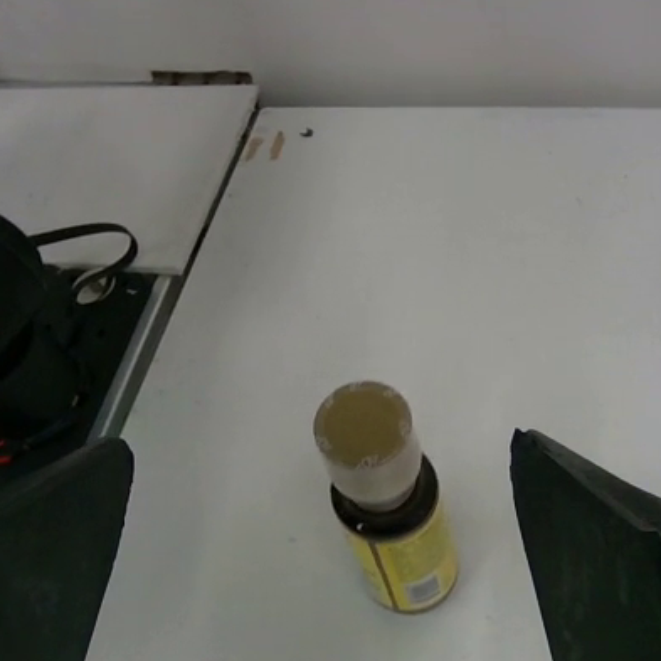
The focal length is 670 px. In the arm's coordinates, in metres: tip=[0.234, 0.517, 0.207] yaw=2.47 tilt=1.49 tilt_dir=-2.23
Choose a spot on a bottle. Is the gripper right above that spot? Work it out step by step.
Bottle: at (384, 497)
Spot straight below the gripper: (383, 635)
Error right in the picture ≈ 0.010 m
Error up in the picture ≈ 0.011 m
Picture right, in the arm's axes = (cos(yaw), sin(yaw)) = (cos(2.47), sin(2.47)) = (-0.783, 0.622)
Picture up, in the arm's axes = (-sin(yaw), cos(yaw)) = (-0.622, -0.783)
Move = error right × picture right + error up × picture up = 0.010 × (-0.783, 0.622) + 0.011 × (-0.622, -0.783) = (-0.015, -0.002) m
Goal = tip + move = (0.234, 0.517) + (-0.015, -0.002) = (0.219, 0.515) m
Length of the move = √((-0.015)² + (-0.002)²) = 0.015 m
Lined up (within 0.02 m)? 0.015 < 0.02, so yes
